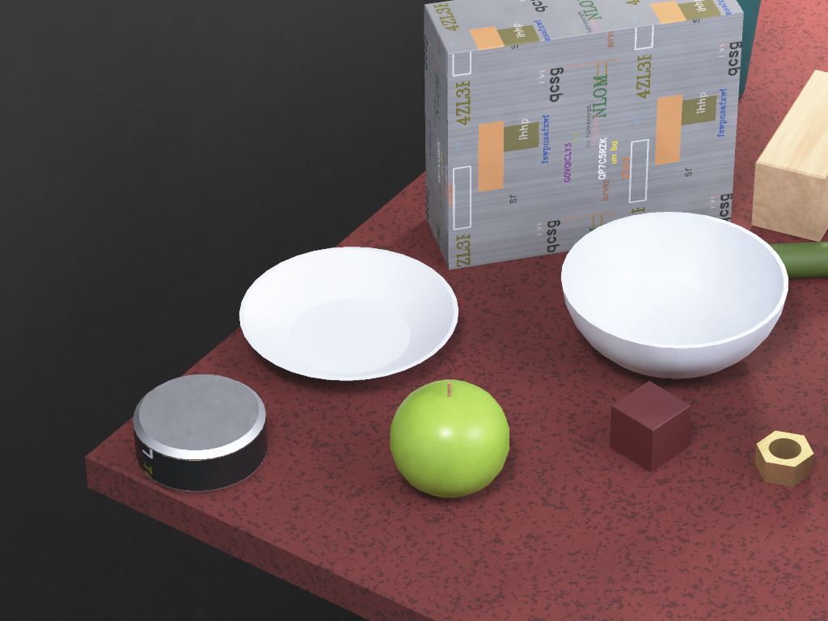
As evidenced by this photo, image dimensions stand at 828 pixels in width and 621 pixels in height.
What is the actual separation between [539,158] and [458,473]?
0.286 metres

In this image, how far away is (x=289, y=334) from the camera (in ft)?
6.906

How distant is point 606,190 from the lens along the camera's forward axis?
215.8 cm

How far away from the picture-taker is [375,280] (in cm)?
213.9

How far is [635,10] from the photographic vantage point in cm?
209.8

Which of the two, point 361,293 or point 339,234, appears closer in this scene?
point 361,293

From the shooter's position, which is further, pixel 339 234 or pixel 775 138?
pixel 339 234

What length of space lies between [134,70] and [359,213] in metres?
0.423

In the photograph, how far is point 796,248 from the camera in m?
2.140

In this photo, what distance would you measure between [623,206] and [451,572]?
36.3cm

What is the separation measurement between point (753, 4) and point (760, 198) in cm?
17.1

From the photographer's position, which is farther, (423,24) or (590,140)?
(423,24)

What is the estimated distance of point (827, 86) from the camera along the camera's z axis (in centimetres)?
224.3

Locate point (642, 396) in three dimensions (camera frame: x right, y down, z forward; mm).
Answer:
(147, 55, 1997)

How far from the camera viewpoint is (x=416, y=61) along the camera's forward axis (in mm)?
2789

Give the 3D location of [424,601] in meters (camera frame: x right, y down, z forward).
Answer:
(0.007, 0.178, 1.899)

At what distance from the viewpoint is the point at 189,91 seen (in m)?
2.498
